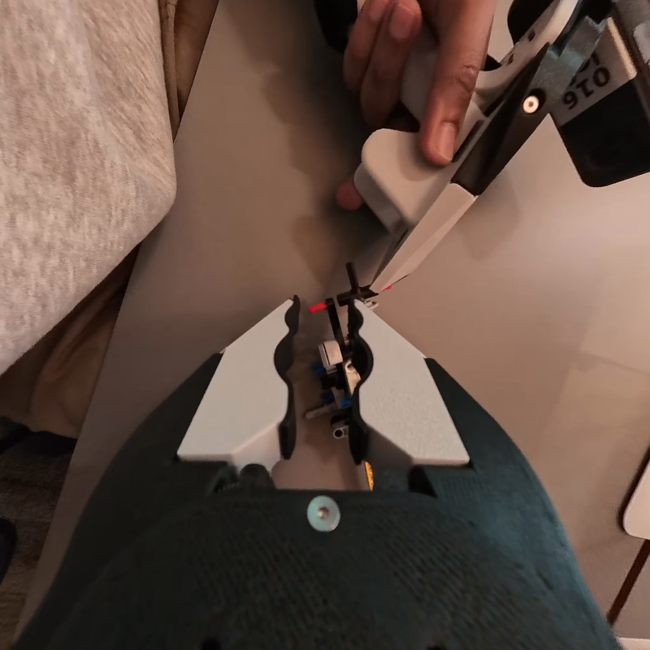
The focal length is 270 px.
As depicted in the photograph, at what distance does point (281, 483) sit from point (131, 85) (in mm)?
245

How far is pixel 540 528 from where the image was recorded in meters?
0.051

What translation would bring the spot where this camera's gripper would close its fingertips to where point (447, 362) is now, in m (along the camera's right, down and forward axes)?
(0.102, 0.045, 0.073)

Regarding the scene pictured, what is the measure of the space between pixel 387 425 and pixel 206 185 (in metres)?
0.175

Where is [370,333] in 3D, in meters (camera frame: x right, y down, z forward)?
(0.017, 0.003, 0.105)

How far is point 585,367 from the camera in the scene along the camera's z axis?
258 mm

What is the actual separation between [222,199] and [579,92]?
21.4cm

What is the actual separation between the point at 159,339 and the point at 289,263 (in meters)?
0.099

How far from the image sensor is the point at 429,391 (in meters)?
0.080

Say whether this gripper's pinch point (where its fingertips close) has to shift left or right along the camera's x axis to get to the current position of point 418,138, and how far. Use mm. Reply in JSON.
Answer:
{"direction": "right", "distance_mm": 46}

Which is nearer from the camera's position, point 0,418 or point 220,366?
point 220,366

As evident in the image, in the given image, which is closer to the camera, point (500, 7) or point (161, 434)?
point (161, 434)

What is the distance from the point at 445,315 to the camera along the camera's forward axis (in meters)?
0.219

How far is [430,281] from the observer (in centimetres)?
21.2

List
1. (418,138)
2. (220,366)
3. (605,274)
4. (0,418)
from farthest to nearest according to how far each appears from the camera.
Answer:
(0,418) → (605,274) → (418,138) → (220,366)

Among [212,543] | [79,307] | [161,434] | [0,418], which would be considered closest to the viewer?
[212,543]

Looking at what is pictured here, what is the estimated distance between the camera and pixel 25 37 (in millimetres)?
70

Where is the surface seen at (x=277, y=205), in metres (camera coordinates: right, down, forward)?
(-0.032, -0.079, 0.180)

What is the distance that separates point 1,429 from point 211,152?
1.064 metres

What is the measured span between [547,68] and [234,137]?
0.516 feet

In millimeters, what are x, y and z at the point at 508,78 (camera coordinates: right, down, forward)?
(84, -113, 125)

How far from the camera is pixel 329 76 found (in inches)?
6.89

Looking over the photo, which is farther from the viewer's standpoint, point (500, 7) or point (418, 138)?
point (500, 7)

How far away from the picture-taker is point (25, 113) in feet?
0.235

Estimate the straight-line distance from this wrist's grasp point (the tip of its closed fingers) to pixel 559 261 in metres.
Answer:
0.220

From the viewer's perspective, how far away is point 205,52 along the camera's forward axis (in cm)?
15.9

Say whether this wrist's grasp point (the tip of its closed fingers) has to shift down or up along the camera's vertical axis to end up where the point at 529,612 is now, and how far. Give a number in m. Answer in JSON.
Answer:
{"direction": "down", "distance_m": 0.056}
